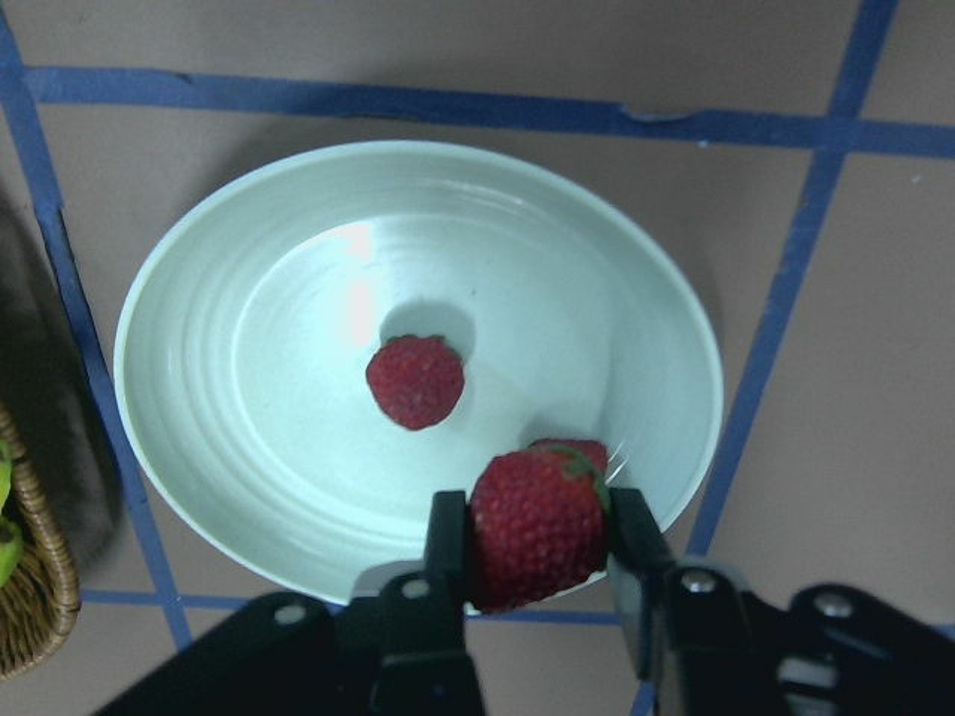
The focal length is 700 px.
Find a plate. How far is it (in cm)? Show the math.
Location: (260, 309)
Opposite edges: (124, 424), (692, 291)
Size in the image = sqrt((692 - 124)**2 + (424 - 291)**2) = 583 px
Real size ~ 18.2 cm
Depth = focal length * real size / size in the image = 700 * 18.2 / 583 = 21.9 cm
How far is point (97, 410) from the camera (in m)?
0.259
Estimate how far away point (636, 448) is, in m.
0.252
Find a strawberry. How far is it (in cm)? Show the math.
Location: (415, 373)
Opposite edges: (383, 346), (449, 412)
Size in the image = sqrt((449 - 383)**2 + (412 - 346)**2) = 93 px
Real size ~ 3.0 cm
Depth = focal length * real size / size in the image = 700 * 3.0 / 93 = 22.6 cm
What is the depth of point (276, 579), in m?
0.272
